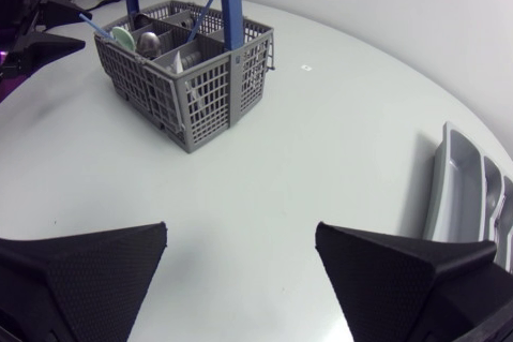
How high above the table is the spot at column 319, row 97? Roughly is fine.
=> Measured up from the table, the spot at column 319, row 97 is at 0 cm.
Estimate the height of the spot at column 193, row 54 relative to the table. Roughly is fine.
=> Relative to the table, the height of the spot at column 193, row 54 is 10 cm.
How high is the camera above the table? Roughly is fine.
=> The lens's height over the table is 24 cm.
